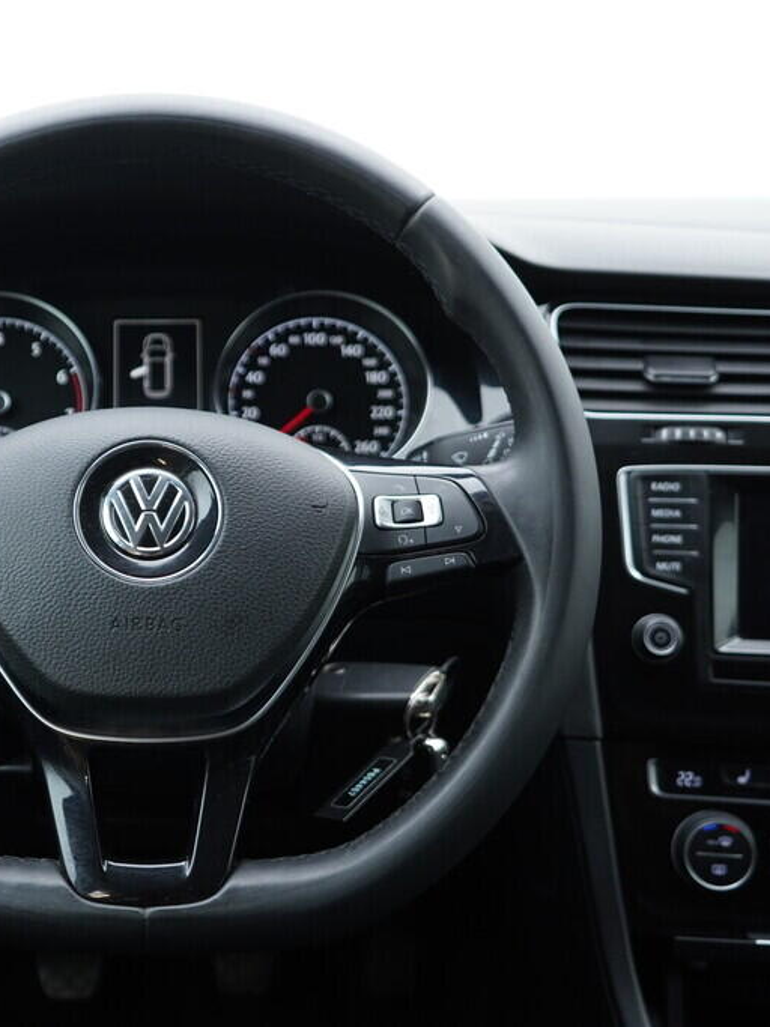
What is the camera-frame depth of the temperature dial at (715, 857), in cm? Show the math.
Edge pixels: (673, 851), (757, 851)
Actual size parallel to the image plane ≈ 4.3 cm
Apparent size = 757 - 673 = 84 px
Focal length ≈ 1540 px
Distance from the camera = focal length · actual size / apparent size = 1540 · 4.3 / 84 = 78.8 cm
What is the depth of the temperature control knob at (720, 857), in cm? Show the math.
Edge pixels: (673, 852), (757, 852)
Actual size parallel to the image plane ≈ 4.3 cm
Apparent size = 757 - 673 = 84 px
Distance from the camera = focal length · actual size / apparent size = 1540 · 4.3 / 84 = 78.8 cm
